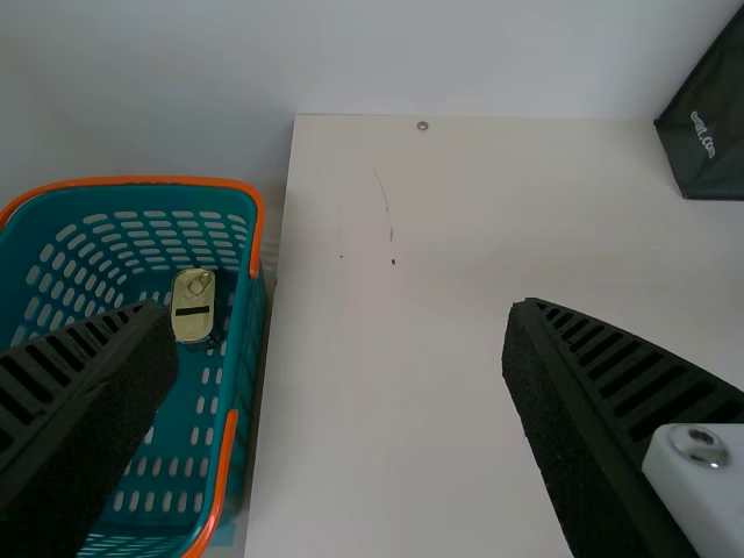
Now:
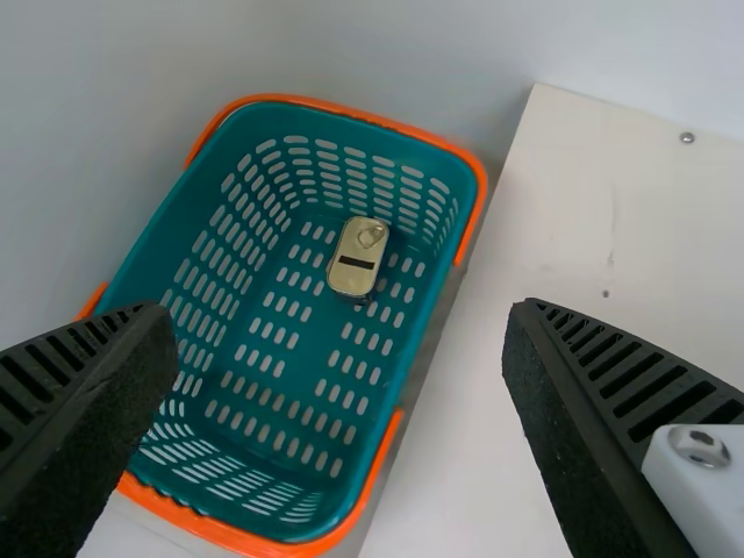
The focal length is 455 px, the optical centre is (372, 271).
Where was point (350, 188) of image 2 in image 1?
[167, 248]
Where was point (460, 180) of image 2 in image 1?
[246, 208]
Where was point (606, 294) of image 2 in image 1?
[393, 262]
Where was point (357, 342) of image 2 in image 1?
[218, 382]
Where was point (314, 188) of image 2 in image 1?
[135, 259]
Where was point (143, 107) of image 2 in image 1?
out of view
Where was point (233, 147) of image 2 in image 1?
[27, 241]
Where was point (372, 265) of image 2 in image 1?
[207, 308]
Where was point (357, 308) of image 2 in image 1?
[210, 352]
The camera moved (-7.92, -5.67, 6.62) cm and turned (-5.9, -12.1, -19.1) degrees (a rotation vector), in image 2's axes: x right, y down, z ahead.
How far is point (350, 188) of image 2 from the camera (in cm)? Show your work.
Match in image 1: (167, 248)
Lens distortion: small
Without the rotation = (167, 248) rotated by (5.9, 12.1, 19.1) degrees = (295, 157)
Parallax in x = 295 − 350 = -55 px
Pixels from centre = 295 − 372 = -77 px
Depth = (focal length × move right − pixels from centre × move ahead) ÷ parallax = (455 × (-7.92) − (-77) × 6.62) ÷ (-55) = (-3603.6 − (-509.74)) ÷ (-55) = -3093.86 ÷ (-55) = 56.3 cm
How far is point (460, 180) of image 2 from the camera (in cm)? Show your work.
Match in image 1: (246, 208)
Lens distortion: small
Without the rotation = (246, 208) rotated by (5.9, 12.1, 19.1) degrees = (377, 141)
Parallax in x = 377 − 460 = -83 px
Pixels from centre = 377 − 372 = 5 px
Depth = (focal length × move right − pixels from centre × move ahead) ÷ parallax = (455 × (-7.92) − 5 × 6.62) ÷ (-83) = (-3603.6 − 33.1) ÷ (-83) = -3636.7 ÷ (-83) = 43.8 cm
